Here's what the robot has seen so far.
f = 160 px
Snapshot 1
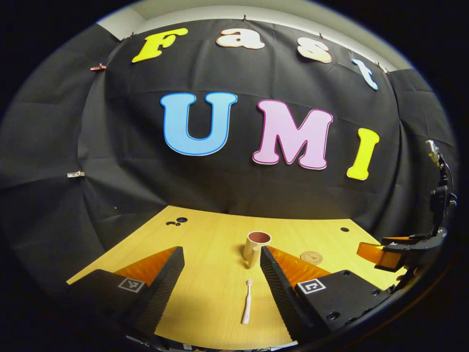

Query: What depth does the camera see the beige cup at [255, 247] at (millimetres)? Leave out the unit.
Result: 382
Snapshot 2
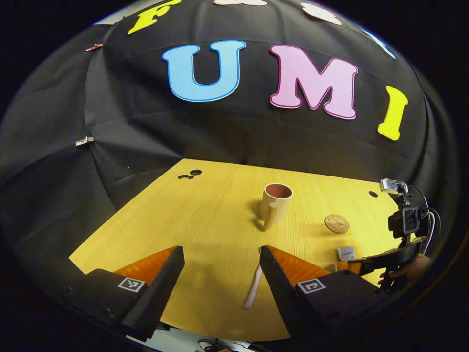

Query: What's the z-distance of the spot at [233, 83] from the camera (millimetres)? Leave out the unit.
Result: 476
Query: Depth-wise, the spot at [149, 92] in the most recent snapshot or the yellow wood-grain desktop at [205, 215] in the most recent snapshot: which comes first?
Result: yellow wood-grain desktop at [205, 215] in the most recent snapshot
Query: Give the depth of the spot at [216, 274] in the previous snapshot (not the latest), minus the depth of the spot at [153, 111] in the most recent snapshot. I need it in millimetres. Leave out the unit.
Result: -221
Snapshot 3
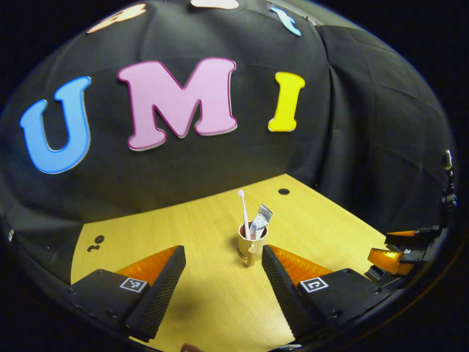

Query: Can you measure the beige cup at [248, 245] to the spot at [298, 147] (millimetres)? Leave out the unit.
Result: 601
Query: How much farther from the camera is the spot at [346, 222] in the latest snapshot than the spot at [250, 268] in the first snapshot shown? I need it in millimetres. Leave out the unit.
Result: 112
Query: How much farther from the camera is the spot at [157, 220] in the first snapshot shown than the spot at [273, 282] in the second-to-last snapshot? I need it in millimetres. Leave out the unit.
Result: 505
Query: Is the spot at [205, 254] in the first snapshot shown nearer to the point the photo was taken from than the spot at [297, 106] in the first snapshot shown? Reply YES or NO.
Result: YES.
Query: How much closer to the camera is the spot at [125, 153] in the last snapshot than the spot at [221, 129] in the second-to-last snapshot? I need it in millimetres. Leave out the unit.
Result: 223
